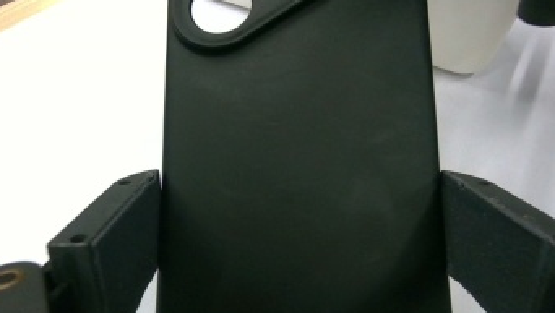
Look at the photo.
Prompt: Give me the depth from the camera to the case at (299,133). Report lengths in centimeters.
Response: It's 8.7 centimeters away.

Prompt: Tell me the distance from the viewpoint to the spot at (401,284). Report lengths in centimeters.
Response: About 8.3 centimeters from the camera.

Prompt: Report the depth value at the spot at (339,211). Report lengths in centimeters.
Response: Somewhere near 8.6 centimeters.

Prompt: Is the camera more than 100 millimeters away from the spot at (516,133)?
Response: Yep

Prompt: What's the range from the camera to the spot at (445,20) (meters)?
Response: Maybe 0.242 meters.

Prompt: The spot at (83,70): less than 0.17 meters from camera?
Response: Nope

